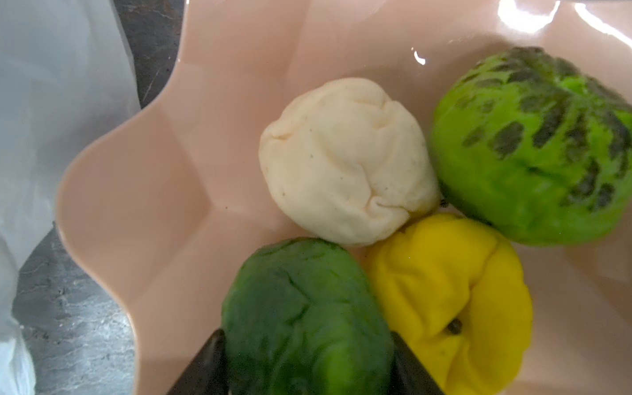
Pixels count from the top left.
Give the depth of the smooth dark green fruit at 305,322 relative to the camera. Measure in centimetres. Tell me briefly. Approximately 7.9 cm.
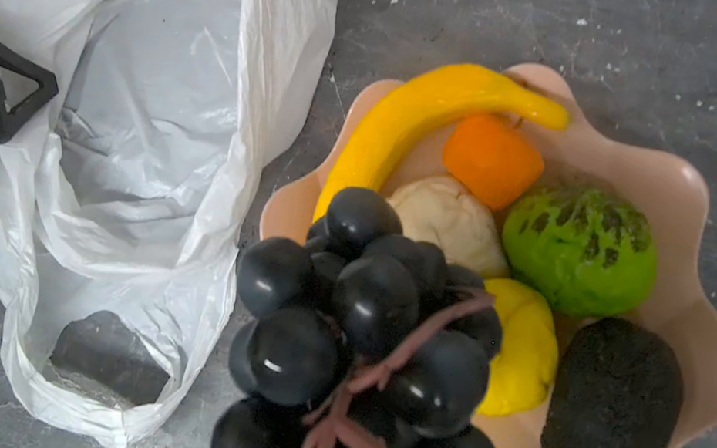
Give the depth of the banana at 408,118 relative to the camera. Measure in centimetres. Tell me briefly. Approximately 29.1 cm.
